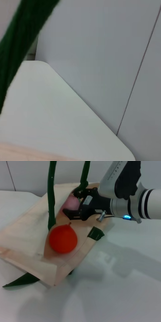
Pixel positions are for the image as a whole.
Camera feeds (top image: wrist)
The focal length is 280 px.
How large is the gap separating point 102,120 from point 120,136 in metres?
0.06

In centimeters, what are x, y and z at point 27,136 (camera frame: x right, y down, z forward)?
(-8.9, 9.4, 46.8)

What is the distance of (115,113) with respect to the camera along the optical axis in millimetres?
529

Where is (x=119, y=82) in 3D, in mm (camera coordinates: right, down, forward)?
(71, 5, 517)

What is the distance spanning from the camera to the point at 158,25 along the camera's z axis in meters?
0.43

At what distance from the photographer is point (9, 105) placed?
54.0 cm

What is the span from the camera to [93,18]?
0.58m

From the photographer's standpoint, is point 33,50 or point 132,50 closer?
point 132,50

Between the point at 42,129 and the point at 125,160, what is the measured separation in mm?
151

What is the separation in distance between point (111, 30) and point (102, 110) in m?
0.16

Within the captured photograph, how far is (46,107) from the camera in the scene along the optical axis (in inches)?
22.19

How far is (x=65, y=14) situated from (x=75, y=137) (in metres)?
0.32

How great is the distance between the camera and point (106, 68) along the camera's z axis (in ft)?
1.79

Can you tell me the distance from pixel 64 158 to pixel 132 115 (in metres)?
0.14

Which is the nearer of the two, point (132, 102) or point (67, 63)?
point (132, 102)

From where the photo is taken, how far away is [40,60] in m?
0.82

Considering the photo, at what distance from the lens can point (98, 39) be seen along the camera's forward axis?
1.852 ft

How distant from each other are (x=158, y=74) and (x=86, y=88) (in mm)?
208

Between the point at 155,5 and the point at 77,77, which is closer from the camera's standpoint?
the point at 155,5

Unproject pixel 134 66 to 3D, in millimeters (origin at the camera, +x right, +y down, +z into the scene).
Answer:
(91, -24, 480)

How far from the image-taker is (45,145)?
0.45 meters
